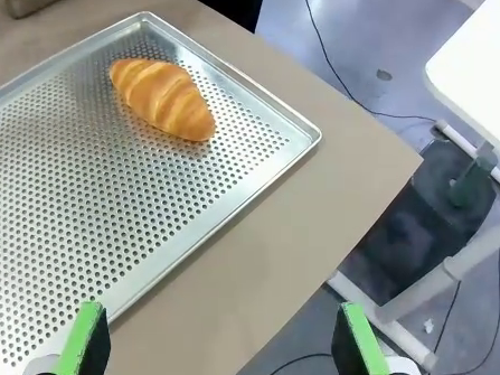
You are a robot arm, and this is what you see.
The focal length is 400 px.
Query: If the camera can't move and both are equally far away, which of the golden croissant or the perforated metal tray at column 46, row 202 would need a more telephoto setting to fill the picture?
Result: The golden croissant.
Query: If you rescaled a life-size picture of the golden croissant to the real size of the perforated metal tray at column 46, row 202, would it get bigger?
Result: Yes.
